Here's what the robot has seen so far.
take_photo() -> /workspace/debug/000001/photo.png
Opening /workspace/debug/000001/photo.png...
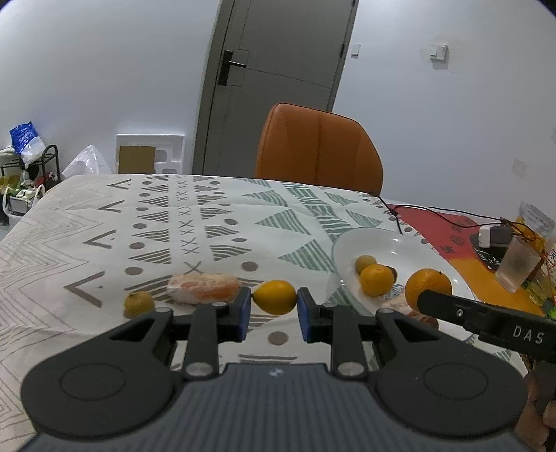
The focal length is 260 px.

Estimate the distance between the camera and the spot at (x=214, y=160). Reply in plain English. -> The camera depth at the spot at (x=214, y=160) is 1609 millimeters.
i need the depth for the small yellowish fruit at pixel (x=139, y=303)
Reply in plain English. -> The small yellowish fruit at pixel (x=139, y=303) appears at a camera distance of 183 millimeters.
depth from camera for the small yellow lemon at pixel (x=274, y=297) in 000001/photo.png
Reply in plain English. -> The depth of the small yellow lemon at pixel (x=274, y=297) in 000001/photo.png is 144 millimeters.
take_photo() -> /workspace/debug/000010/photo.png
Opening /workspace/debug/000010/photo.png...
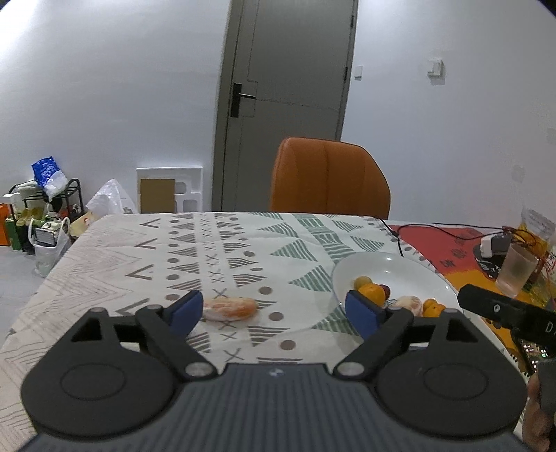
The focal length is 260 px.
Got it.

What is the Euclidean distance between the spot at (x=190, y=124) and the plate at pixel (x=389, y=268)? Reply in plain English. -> The real-world distance between the spot at (x=190, y=124) and the plate at pixel (x=389, y=268) is approximately 1501 millimeters.
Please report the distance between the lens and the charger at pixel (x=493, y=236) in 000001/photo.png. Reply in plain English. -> The camera is separated from the charger at pixel (x=493, y=236) in 000001/photo.png by 488 millimeters.
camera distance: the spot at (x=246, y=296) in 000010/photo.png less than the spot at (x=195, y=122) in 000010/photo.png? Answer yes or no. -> yes
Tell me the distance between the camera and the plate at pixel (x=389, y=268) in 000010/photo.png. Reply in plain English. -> The plate at pixel (x=389, y=268) in 000010/photo.png sits 388 millimeters from the camera.
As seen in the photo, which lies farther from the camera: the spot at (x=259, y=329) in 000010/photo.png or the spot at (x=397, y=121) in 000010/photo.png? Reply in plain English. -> Comparing the spot at (x=397, y=121) in 000010/photo.png and the spot at (x=259, y=329) in 000010/photo.png, the more distant object is the spot at (x=397, y=121) in 000010/photo.png.
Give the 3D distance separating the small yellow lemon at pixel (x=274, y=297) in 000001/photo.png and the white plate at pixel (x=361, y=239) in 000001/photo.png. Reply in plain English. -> The distance from the small yellow lemon at pixel (x=274, y=297) in 000001/photo.png to the white plate at pixel (x=361, y=239) in 000001/photo.png is 216 millimeters.
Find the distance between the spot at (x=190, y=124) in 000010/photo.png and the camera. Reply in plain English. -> The spot at (x=190, y=124) in 000010/photo.png lies at roughly 1474 millimeters from the camera.
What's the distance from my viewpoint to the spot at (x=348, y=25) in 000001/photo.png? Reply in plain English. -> The depth of the spot at (x=348, y=25) in 000001/photo.png is 1297 millimeters.
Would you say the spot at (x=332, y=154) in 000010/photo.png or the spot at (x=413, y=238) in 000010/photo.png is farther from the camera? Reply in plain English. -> Comparing the spot at (x=413, y=238) in 000010/photo.png and the spot at (x=332, y=154) in 000010/photo.png, the more distant object is the spot at (x=332, y=154) in 000010/photo.png.
